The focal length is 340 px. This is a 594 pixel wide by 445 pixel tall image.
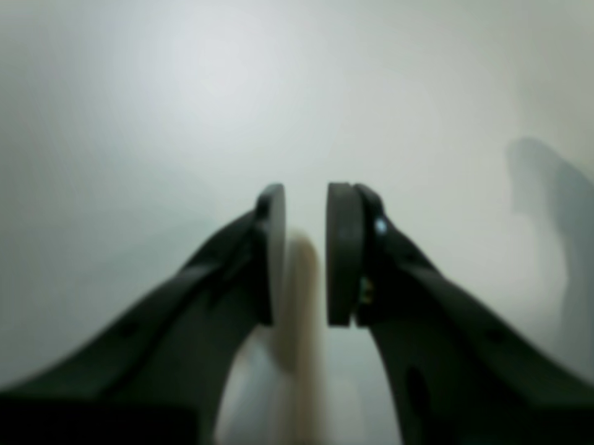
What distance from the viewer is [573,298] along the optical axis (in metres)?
0.19

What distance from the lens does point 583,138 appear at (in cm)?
19.8

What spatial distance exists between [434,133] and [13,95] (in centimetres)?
18.3

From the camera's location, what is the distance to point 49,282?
129 millimetres

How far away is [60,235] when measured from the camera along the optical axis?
5.19 inches

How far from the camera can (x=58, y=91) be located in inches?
5.26

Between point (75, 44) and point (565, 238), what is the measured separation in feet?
0.86

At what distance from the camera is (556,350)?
18.2 cm

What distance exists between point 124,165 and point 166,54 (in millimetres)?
51

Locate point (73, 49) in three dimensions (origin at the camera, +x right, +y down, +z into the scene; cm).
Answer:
(-8.8, -6.8, 13.5)

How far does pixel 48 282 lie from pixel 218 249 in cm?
8.6

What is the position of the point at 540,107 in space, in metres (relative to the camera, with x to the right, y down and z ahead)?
(0.143, -0.068, 0.191)

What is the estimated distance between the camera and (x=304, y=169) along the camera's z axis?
15.4 centimetres

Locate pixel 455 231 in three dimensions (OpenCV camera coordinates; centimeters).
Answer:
(8.3, 0.5, 17.3)

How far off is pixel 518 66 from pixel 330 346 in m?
0.19

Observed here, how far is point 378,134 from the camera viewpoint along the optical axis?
6.43 inches

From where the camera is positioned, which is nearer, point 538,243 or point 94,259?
point 94,259

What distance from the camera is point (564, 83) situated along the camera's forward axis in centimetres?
19.6

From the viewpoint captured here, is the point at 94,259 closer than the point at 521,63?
Yes

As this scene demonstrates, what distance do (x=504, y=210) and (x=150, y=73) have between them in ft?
0.61
